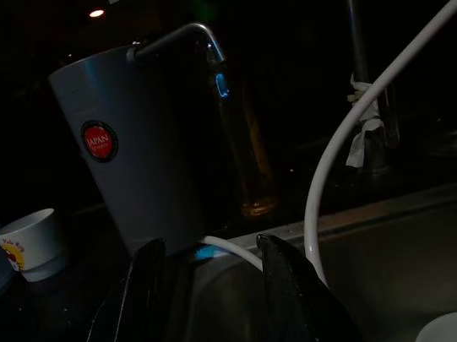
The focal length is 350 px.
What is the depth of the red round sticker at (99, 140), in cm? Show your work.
True span ≈ 4.2 cm
Edge pixels: (91, 123), (109, 159)
Span in the image = √((109 − 91)² + (159 − 123)²) = 40 px
Depth = focal length × true span ÷ span in the image = 350 × 4.2 ÷ 40 = 36.8 cm
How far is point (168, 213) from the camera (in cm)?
40.6
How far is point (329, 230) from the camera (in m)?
0.410
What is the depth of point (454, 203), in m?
0.378
